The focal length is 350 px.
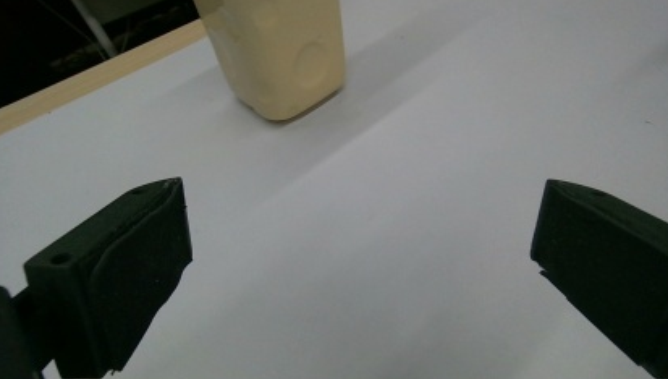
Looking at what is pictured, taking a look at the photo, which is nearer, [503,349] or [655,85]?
[503,349]

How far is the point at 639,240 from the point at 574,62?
287 millimetres

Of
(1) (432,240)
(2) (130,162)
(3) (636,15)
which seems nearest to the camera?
(1) (432,240)

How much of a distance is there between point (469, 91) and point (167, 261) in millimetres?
261

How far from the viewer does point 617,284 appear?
2.74 inches

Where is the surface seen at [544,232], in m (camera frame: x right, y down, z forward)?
(0.053, 0.011, 0.087)

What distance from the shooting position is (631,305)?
0.067 m

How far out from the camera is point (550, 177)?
21.9 cm

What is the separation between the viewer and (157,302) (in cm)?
7.8

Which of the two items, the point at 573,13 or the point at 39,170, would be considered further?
the point at 573,13

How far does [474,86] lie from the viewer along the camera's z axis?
27.9cm

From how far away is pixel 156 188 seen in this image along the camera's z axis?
0.281 feet

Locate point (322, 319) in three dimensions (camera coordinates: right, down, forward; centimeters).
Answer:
(-0.6, 6.6, 17.6)

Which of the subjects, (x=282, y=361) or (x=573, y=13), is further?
(x=573, y=13)

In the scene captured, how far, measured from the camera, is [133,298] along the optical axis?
7.0cm

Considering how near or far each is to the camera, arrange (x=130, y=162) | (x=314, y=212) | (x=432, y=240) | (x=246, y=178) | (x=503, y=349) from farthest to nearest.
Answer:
(x=130, y=162) → (x=246, y=178) → (x=314, y=212) → (x=432, y=240) → (x=503, y=349)

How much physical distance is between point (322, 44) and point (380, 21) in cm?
14.4

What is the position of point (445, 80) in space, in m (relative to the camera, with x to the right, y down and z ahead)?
(0.092, -0.090, 0.289)

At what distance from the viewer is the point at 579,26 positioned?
1.041ft

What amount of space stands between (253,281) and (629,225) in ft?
0.552

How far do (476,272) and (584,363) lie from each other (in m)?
0.057

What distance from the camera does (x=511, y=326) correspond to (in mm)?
165

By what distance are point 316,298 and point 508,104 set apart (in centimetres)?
20.2
